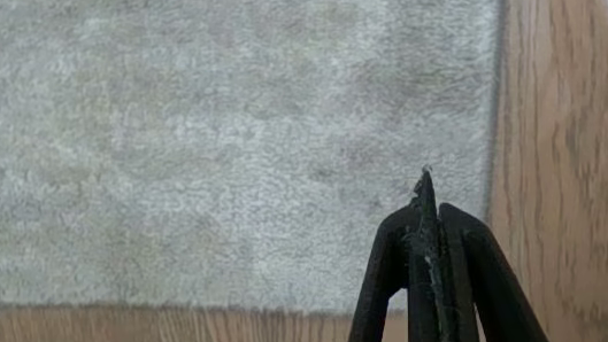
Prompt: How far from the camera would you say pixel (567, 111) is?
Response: About 473 mm

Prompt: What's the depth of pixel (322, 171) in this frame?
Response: About 475 mm

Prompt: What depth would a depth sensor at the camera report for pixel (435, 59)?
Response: About 456 mm

